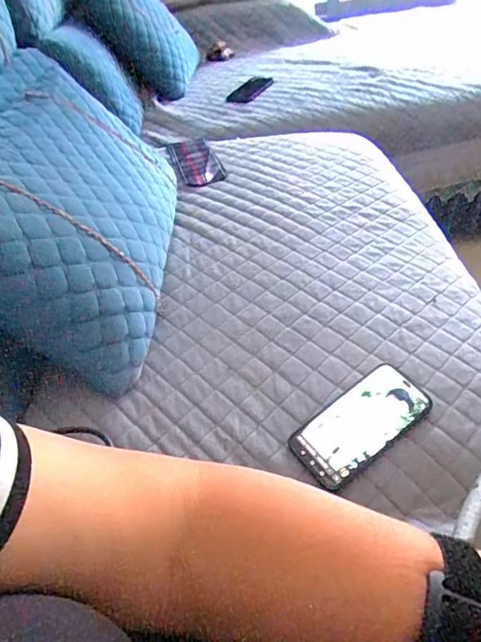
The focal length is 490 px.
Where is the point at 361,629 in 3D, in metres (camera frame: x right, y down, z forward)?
(0.055, 0.141, 0.222)

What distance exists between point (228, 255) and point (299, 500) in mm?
565

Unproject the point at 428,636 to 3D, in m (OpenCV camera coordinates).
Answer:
(0.085, 0.143, 0.221)

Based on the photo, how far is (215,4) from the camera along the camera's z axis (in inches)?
62.51

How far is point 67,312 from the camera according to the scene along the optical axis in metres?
0.560

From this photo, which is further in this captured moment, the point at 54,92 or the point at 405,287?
the point at 54,92

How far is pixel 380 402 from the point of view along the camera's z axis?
1.825ft

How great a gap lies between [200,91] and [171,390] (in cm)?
112.4

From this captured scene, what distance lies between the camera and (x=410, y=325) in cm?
65.1

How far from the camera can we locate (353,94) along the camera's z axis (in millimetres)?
1362

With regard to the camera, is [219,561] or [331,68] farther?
[331,68]

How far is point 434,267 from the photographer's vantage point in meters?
0.753

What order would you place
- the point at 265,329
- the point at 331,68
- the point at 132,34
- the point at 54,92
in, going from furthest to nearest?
1. the point at 331,68
2. the point at 132,34
3. the point at 54,92
4. the point at 265,329

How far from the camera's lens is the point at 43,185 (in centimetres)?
60.6

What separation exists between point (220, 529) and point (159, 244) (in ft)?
1.846

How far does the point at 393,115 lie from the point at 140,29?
69.6cm

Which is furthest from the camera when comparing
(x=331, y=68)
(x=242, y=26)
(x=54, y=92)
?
(x=242, y=26)

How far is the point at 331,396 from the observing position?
0.571 meters

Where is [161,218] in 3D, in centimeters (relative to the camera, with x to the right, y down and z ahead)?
(-12.7, -16.5, 78.3)

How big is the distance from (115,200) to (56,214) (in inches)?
4.65

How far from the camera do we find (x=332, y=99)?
1.348 metres

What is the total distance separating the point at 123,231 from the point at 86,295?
5.27 inches

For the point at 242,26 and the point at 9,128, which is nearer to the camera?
the point at 9,128
